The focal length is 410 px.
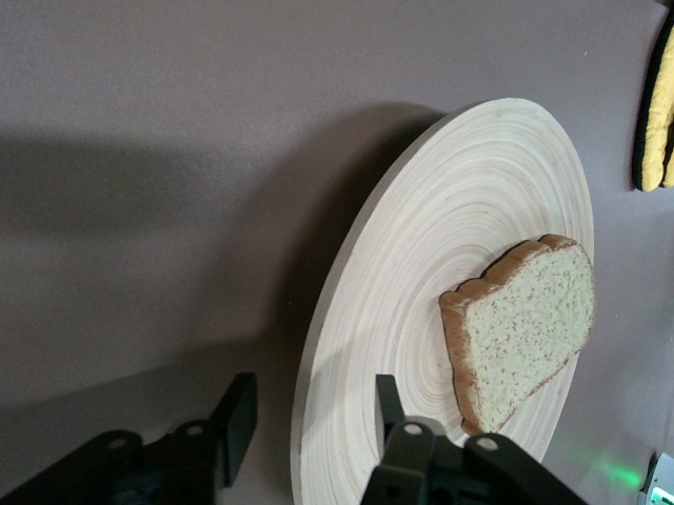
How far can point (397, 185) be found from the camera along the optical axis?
172 mm

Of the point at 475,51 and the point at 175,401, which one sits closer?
the point at 175,401

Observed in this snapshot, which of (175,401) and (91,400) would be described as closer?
(91,400)

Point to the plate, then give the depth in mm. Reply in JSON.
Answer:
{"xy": [463, 210], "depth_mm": 240}

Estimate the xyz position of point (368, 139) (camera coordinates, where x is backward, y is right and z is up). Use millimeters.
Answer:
(-215, 15, 62)

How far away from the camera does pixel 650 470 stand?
102.5 centimetres

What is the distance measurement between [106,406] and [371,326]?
0.380ft

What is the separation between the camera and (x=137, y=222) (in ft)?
0.483

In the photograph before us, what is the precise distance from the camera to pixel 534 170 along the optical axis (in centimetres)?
26.7

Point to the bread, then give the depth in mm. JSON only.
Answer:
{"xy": [527, 327], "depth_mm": 291}

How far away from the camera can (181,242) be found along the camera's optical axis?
6.27 inches

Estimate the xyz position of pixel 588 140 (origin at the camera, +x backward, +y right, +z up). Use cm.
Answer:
(-41.8, 25.6, 12.1)

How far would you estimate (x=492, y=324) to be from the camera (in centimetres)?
26.7

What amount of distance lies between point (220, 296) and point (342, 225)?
73 mm

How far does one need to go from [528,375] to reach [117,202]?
29.0 centimetres

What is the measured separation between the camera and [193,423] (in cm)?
11.7

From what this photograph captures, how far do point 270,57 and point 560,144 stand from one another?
0.196 metres

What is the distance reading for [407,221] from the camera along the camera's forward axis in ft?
0.643
